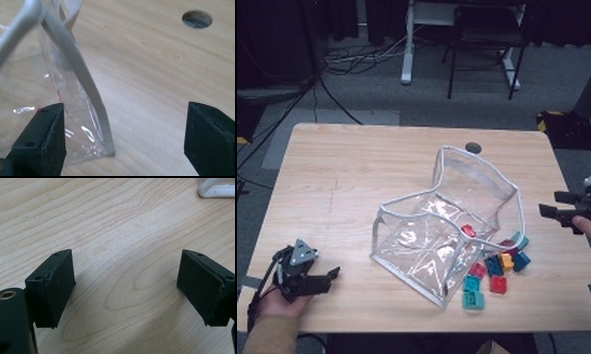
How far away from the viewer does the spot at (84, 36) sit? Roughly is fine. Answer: 405 mm
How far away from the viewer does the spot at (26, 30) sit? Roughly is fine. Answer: 114 mm
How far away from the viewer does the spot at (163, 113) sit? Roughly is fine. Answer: 310 mm
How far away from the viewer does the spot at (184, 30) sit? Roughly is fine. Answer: 404 mm
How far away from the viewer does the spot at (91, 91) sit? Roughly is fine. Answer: 196 mm
